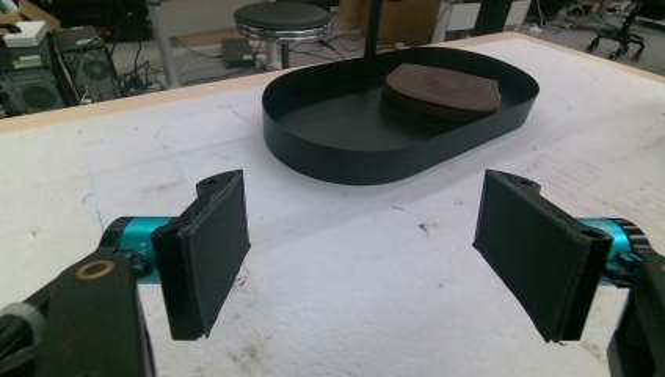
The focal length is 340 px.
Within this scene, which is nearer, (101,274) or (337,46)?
(101,274)

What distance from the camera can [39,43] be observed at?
1.169 m

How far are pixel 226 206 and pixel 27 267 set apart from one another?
0.164 m

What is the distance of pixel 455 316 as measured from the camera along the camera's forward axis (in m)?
0.173

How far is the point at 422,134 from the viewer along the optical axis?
309mm

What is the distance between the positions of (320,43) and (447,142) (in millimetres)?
2396

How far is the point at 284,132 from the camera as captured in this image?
0.806 ft

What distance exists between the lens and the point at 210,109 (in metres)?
0.322

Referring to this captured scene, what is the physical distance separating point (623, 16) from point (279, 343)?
173.49 inches

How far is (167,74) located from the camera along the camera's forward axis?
159.9cm

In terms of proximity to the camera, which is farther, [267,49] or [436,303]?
[267,49]

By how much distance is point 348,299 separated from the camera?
177 millimetres

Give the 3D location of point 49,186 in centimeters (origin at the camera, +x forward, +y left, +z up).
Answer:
(22.9, 19.2, 0.2)

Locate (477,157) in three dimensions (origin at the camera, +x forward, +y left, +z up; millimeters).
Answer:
(285, -122, 26)

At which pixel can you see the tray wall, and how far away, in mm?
(369, 161), 234 mm

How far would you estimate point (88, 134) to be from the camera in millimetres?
278

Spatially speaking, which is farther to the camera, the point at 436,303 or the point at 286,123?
the point at 286,123

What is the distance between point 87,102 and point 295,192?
142.7 cm

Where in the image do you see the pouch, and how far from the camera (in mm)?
(444, 88), 319 mm
